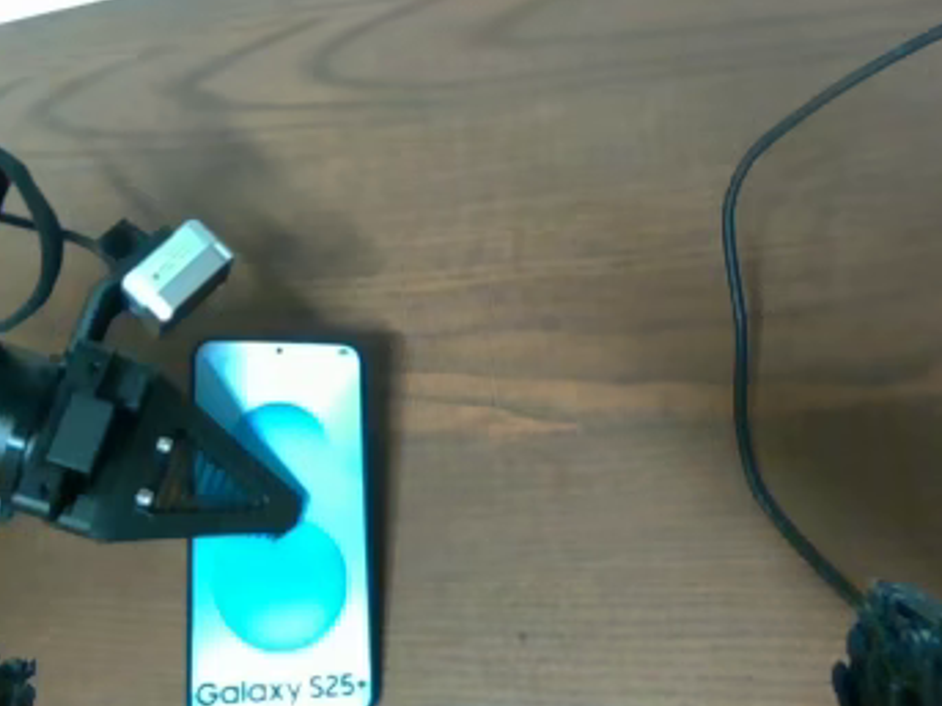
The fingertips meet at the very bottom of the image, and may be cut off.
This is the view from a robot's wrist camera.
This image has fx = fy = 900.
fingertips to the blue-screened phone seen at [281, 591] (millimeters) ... 275
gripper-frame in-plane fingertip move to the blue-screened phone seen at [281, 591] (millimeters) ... 46 left, 161 down
